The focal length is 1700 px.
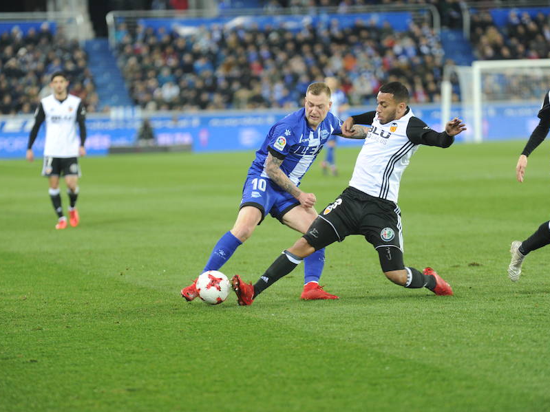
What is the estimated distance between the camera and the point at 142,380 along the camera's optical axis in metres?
9.35

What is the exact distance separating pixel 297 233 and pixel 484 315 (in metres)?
11.0

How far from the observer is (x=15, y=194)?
36.4m

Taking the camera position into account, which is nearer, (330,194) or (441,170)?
(330,194)

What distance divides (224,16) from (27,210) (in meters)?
49.9

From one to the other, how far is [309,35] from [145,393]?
70.4 m

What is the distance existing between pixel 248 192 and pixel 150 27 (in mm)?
63111

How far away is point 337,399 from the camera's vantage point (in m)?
8.53

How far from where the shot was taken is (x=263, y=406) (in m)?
8.39

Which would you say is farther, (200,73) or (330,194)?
(200,73)

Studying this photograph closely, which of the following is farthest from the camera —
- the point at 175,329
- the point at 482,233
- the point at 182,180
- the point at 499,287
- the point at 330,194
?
the point at 182,180

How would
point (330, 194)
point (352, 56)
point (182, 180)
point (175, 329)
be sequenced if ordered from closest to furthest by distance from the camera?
point (175, 329), point (330, 194), point (182, 180), point (352, 56)

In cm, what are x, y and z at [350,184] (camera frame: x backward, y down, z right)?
(-1385, -17, 62)

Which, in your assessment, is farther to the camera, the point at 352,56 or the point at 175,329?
the point at 352,56

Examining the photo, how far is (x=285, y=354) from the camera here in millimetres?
10297

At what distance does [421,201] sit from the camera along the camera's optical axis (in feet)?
98.4

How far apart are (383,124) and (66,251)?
304 inches

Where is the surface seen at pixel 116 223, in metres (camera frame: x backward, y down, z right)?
(-26.07, 0.27, -2.43)

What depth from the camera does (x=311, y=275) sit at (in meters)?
14.4

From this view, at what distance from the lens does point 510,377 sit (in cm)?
913

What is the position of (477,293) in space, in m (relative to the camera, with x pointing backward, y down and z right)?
(-14.18, 0.73, 1.69)

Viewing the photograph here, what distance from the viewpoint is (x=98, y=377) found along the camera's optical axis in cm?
949

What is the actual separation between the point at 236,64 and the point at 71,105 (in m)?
48.7
